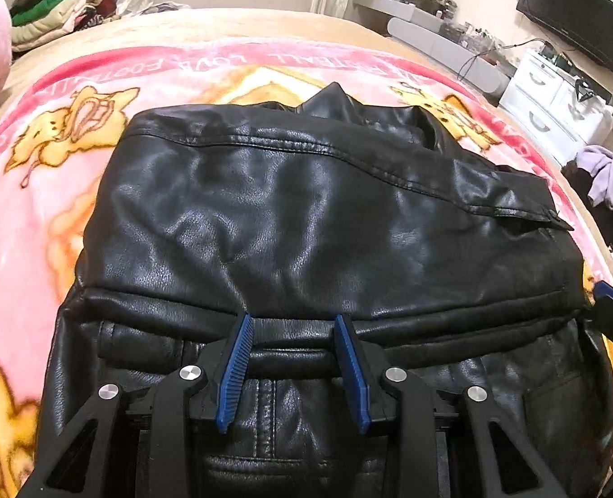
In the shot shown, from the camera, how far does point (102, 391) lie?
0.057 meters

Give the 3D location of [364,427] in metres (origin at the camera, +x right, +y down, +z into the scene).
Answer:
(0.016, 0.046, 0.061)

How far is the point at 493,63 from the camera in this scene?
43.25 inches

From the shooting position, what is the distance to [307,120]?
187mm

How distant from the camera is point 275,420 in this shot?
10.7 cm

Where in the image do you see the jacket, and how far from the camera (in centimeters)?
(315, 221), 13.9 centimeters

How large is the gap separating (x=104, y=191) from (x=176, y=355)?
10.1 centimetres

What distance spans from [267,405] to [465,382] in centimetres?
11.4

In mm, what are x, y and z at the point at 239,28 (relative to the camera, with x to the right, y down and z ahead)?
(-187, -653, 610)

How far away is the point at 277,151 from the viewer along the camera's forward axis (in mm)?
163

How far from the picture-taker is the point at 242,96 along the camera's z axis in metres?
0.295

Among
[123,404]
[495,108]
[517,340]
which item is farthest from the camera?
[495,108]

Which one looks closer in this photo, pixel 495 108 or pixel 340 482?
pixel 340 482

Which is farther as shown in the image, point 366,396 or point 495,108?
point 495,108

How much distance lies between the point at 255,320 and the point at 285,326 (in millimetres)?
13

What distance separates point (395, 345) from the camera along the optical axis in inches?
4.99

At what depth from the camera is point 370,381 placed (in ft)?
0.244

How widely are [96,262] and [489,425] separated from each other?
0.160 metres
